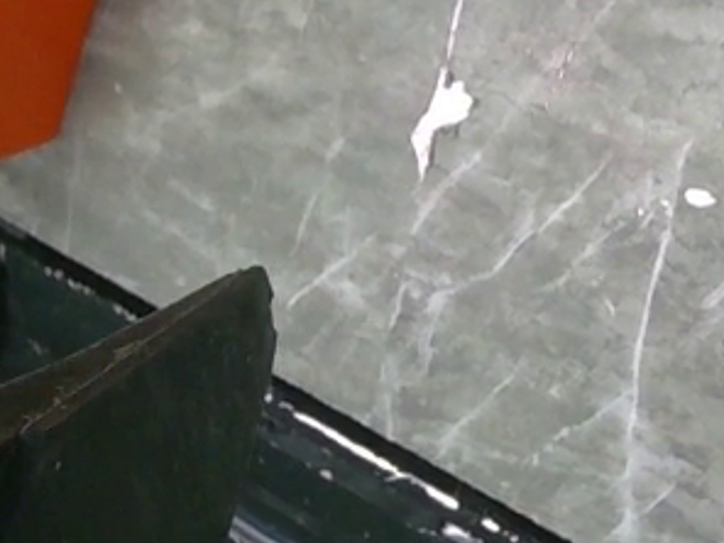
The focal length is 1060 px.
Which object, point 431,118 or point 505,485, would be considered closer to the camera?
point 431,118

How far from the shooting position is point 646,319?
305mm

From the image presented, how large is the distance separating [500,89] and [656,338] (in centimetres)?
8.6

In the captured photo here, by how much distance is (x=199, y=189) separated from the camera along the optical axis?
39.0 centimetres

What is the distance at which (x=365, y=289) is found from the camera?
36.5 centimetres

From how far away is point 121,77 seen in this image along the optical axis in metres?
0.391

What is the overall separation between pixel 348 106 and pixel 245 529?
0.187 m

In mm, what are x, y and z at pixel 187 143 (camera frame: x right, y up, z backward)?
(-59, 45, -386)

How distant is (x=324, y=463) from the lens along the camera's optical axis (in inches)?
16.06

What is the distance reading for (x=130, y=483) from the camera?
0.111 m

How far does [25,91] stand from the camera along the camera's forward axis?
38.8cm

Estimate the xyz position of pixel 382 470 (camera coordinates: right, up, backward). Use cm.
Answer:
(0.9, -7.0, -39.1)

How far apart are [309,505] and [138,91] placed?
0.165m

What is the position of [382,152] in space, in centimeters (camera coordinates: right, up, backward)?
(0.7, 3.7, -33.8)

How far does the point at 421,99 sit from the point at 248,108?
69 millimetres

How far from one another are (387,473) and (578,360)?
0.316 ft

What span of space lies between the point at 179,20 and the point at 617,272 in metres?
0.170

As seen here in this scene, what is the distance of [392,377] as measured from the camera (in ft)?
1.224

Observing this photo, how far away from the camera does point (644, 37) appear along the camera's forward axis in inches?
10.68
